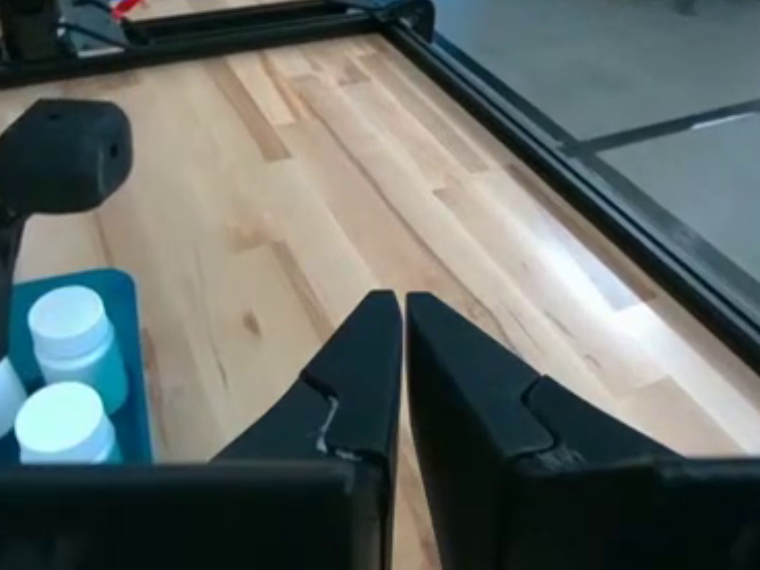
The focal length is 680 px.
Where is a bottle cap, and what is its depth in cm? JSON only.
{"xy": [62, 426], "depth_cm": 28.1}
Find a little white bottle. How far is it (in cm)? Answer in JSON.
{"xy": [77, 352], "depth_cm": 33.0}
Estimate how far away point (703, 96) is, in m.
2.535
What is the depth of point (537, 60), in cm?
267.6
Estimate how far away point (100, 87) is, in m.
0.645
